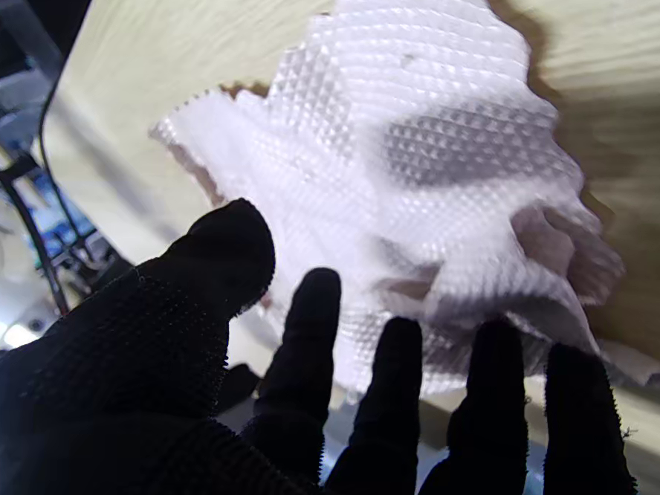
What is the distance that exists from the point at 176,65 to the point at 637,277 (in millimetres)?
214

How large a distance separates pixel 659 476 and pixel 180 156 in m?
0.292

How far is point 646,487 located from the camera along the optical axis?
0.158 meters

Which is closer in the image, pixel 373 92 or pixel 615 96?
pixel 615 96

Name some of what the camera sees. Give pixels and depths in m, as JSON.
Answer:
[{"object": "cloth", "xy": [415, 146], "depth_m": 0.120}]

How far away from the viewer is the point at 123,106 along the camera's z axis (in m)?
0.299

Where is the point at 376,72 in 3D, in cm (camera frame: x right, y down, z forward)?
(1.3, -5.0, 11.6)

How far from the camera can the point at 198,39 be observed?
180mm

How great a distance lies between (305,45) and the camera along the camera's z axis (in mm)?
130

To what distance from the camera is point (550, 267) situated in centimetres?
10.8

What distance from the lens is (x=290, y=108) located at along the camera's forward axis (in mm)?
152

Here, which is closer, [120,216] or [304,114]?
[304,114]

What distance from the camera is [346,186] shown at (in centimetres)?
15.9

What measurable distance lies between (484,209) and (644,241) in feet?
0.134

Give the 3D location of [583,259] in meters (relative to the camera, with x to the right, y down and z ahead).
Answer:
(0.070, 0.003, 0.106)

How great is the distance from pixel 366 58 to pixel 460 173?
0.042 meters

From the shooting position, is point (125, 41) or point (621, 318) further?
point (125, 41)

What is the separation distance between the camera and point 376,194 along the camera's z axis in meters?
0.148
